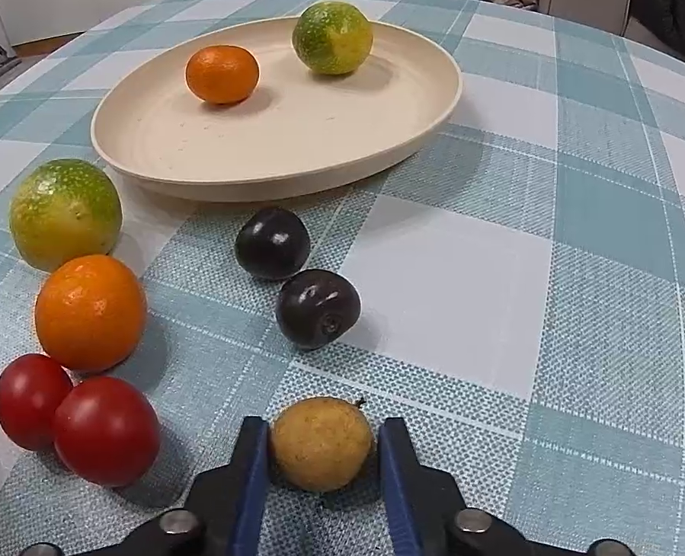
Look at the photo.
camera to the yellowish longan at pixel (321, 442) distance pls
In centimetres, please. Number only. 11
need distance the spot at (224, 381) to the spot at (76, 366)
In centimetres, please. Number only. 5
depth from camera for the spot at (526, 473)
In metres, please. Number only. 0.12
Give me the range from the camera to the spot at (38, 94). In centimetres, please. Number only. 34
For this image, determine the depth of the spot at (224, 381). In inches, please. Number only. 6
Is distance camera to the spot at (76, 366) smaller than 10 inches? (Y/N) Y
